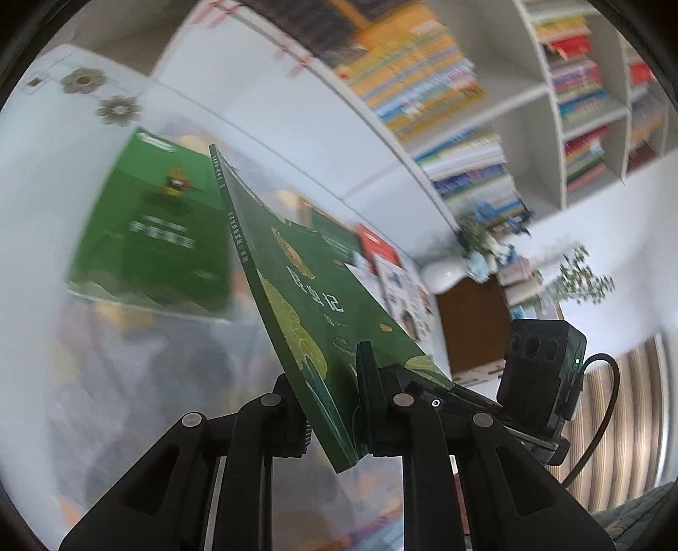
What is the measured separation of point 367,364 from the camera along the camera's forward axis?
106 mm

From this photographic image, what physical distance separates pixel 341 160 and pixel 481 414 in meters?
0.52

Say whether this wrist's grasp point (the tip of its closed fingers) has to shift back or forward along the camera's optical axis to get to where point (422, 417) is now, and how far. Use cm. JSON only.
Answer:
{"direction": "back", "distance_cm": 5.8}

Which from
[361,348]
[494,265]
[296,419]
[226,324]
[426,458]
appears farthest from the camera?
[494,265]

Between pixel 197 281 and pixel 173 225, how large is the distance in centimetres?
6.5

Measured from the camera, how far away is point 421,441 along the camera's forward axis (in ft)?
0.20

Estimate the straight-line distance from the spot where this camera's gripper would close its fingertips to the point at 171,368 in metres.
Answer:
0.16

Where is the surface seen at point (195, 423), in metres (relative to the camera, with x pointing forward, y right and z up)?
(0.066, -0.045, -0.045)

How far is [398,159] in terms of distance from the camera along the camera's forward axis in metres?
0.49

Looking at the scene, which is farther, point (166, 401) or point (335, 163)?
point (335, 163)

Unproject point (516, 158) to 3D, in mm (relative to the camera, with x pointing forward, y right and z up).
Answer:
(666, 628, 431)

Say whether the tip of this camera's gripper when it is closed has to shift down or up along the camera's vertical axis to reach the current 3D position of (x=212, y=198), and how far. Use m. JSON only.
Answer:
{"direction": "up", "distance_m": 0.137}

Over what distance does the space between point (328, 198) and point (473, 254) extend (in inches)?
17.33

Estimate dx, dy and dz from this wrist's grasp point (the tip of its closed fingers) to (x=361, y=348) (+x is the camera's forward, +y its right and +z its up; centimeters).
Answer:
(-1.1, 1.2, 0.4)

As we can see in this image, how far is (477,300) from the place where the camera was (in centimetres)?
77.4

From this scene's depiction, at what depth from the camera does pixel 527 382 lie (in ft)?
0.51

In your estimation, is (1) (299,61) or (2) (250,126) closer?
(1) (299,61)

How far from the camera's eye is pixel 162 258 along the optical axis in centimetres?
20.5

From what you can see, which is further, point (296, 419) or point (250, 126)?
point (250, 126)

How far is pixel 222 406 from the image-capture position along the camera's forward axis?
21.1 centimetres

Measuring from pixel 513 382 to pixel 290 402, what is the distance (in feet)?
0.64

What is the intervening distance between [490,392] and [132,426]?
7.014 feet

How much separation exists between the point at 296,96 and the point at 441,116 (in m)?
0.31

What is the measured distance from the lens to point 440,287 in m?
0.76

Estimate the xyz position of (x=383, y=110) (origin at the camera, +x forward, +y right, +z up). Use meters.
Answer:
(0.430, 0.096, 0.342)

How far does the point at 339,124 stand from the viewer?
1.362 feet

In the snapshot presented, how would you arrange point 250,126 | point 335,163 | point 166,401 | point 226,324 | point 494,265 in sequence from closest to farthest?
point 166,401
point 226,324
point 250,126
point 335,163
point 494,265
